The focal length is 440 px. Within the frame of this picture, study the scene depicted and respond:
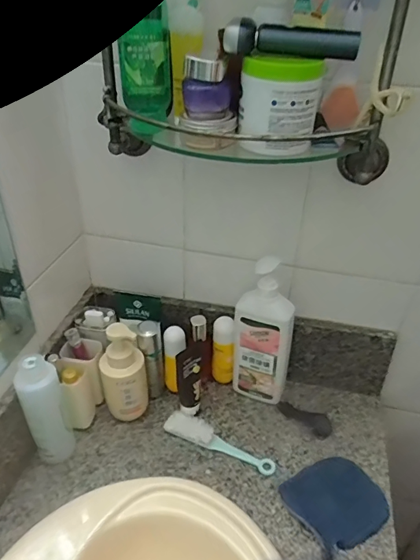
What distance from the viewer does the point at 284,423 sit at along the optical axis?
2.618ft

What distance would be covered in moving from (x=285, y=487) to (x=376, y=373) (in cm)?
27.3

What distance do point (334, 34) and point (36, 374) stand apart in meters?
0.579

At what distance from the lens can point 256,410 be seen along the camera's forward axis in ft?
2.704

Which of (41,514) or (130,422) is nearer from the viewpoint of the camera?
(41,514)

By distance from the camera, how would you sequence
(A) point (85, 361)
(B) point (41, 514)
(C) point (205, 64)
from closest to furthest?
1. (C) point (205, 64)
2. (B) point (41, 514)
3. (A) point (85, 361)

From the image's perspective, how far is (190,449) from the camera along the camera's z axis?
2.507 ft

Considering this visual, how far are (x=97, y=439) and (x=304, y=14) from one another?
0.712 metres

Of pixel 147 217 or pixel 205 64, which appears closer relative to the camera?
pixel 205 64

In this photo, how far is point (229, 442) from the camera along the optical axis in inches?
30.34

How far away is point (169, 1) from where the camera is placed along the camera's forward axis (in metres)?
0.527

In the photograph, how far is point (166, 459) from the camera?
744 mm

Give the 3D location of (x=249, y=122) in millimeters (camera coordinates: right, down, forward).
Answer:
(46, -181, 505)

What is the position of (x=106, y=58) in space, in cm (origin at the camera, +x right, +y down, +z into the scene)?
(-13.5, -28.9, 57.4)

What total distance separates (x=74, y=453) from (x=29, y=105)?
0.561 meters

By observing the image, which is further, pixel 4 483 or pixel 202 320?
pixel 202 320

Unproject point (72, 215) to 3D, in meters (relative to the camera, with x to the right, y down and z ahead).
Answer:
(-0.241, -0.113, 0.770)

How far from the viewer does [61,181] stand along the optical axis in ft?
2.410

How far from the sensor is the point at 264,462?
73.7 cm

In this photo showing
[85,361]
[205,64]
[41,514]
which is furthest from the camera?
[85,361]

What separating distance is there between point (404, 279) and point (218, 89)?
18.04 inches

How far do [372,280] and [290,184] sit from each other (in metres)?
0.236

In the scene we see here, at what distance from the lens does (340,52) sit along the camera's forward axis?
45.6 centimetres
